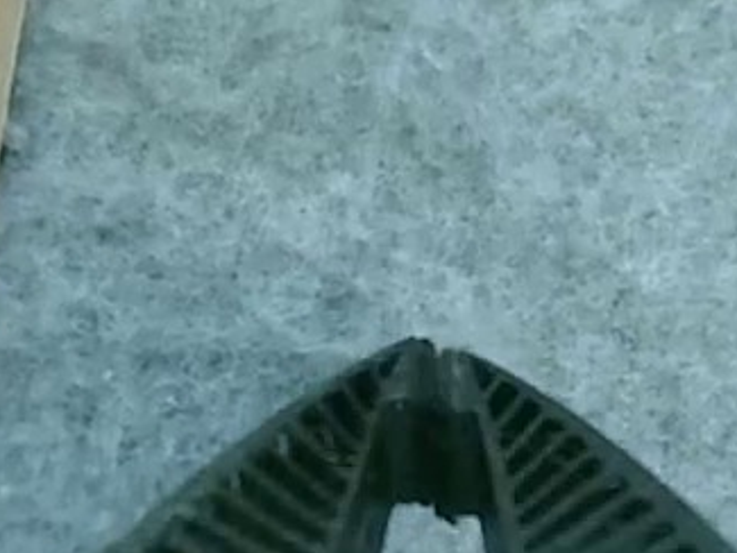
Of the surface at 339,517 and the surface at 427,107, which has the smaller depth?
the surface at 339,517
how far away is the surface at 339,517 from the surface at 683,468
~63 millimeters
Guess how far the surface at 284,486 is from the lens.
~104 millimeters
